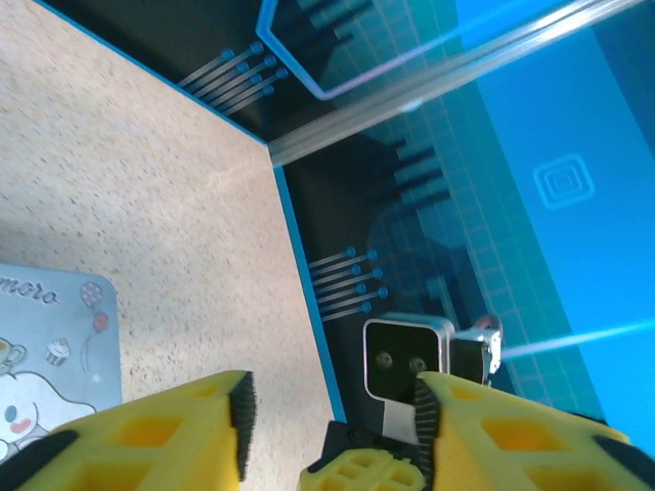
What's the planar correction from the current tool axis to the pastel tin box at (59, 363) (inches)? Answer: left 6 in; down 4 in
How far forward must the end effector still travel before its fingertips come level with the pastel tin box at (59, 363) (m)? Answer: 0.11 m
